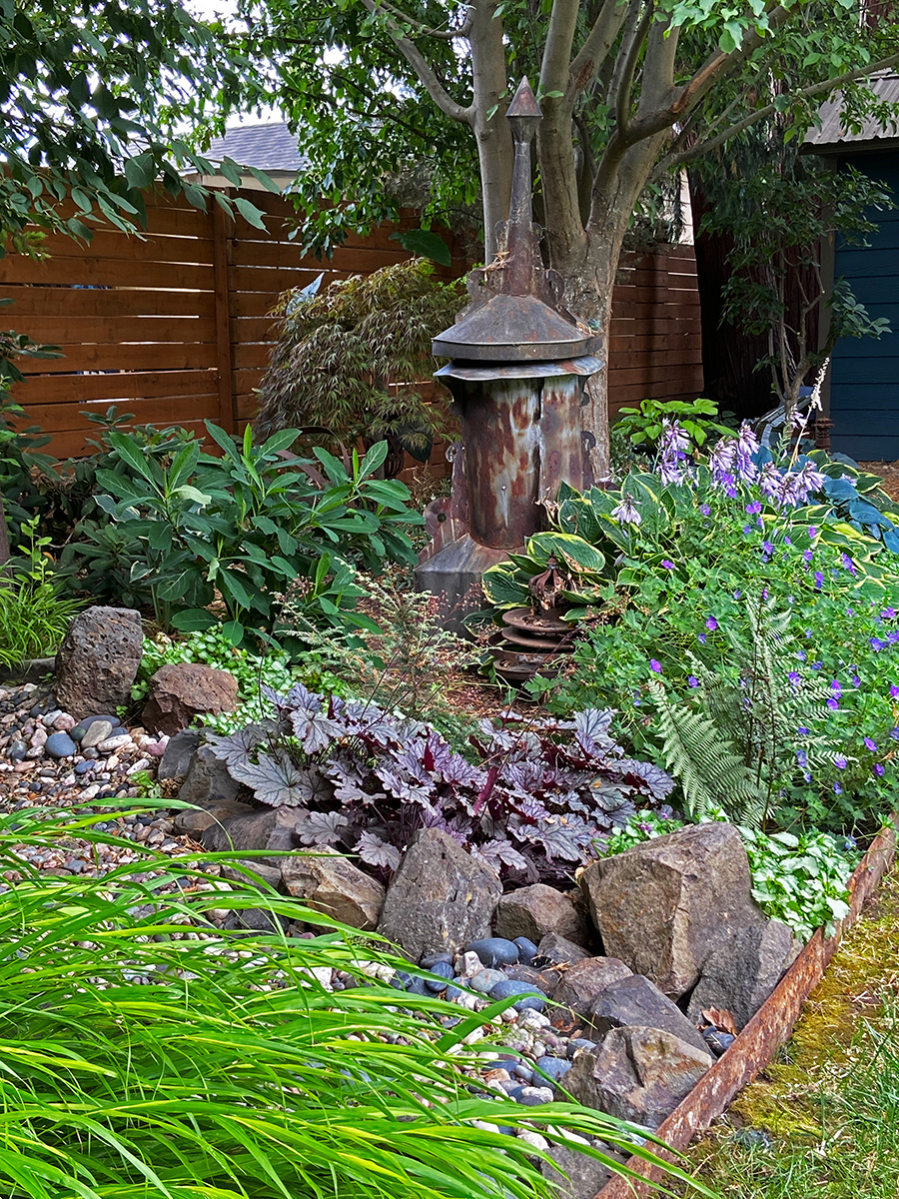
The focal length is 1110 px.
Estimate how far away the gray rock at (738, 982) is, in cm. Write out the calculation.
Edges: (774, 919), (693, 1022)
Physical size ≈ 25.1 cm
Size in the image = sqrt((774 - 693)^2 + (1022 - 919)^2) = 131 px
Depth = focal length * physical size / size in the image = 1110 * 25.1 / 131 = 212.7 cm
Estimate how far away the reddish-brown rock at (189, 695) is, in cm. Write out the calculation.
Edges: (146, 703), (237, 702)
Physical size ≈ 25.8 cm
Size in the image = sqrt((237 - 146)^2 + (703 - 702)^2) = 91 px
Depth = focal length * physical size / size in the image = 1110 * 25.8 / 91 = 314.7 cm
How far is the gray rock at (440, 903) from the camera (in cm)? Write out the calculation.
Edges: (478, 857), (415, 962)
Physical size ≈ 24.4 cm
Size in the image = sqrt((478 - 415)^2 + (962 - 857)^2) = 122 px
Depth = focal length * physical size / size in the image = 1110 * 24.4 / 122 = 222.0 cm
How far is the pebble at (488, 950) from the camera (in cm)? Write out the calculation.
Edges: (465, 951), (519, 952)
Physical size ≈ 10.8 cm
Size in the image = sqrt((519 - 465)^2 + (952 - 951)^2) = 54 px
Depth = focal length * physical size / size in the image = 1110 * 10.8 / 54 = 222.0 cm
